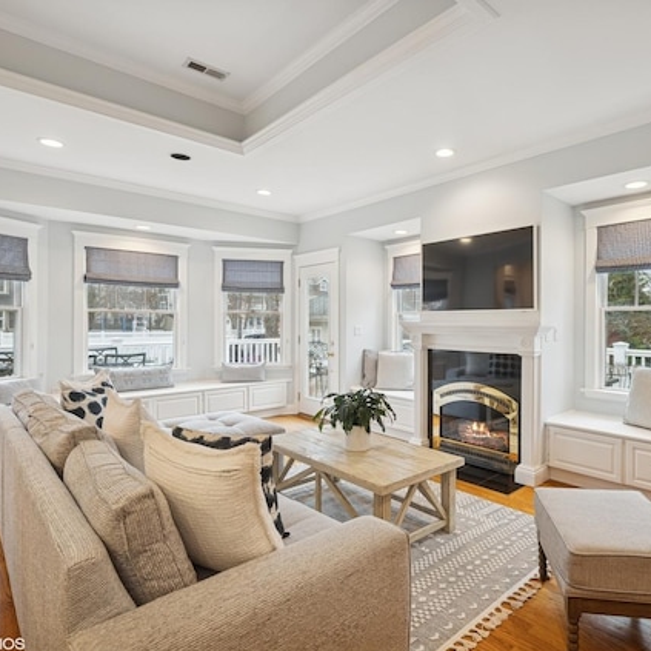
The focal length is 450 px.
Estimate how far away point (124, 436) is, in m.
2.140
